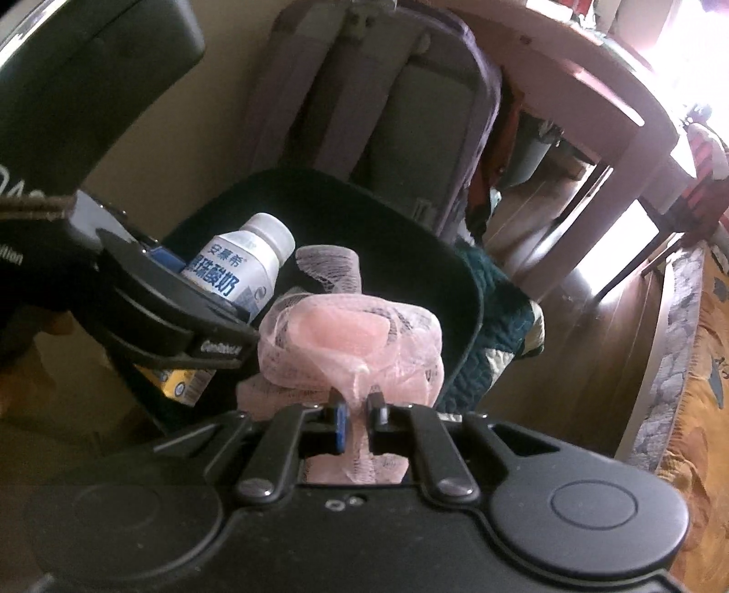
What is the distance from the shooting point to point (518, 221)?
1194mm

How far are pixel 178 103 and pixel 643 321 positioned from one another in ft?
5.354

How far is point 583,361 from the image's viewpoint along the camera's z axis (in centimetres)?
96.2

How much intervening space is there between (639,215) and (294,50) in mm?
1813

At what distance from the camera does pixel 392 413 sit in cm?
10.1

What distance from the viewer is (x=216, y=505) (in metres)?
0.050

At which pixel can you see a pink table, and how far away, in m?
(592,91), 0.327 m

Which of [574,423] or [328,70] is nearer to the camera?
[328,70]

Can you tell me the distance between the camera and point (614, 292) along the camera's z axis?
1.106m

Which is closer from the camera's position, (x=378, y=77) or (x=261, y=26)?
(x=378, y=77)

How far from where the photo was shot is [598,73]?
29.1cm

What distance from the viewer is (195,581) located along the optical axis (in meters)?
0.032

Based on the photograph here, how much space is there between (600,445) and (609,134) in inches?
37.14

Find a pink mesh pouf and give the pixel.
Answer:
(351, 338)

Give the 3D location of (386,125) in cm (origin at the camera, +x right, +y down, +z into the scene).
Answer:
(3.3, -18.5, 30.5)

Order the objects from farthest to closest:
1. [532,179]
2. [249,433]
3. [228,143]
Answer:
[532,179] > [228,143] > [249,433]

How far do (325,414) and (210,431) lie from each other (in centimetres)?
3.5

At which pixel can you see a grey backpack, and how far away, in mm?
[387,114], 297 mm

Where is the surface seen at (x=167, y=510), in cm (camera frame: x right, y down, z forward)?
(-3.3, 3.5, 4.6)

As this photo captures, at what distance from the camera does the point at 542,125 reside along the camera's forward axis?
26.81 inches
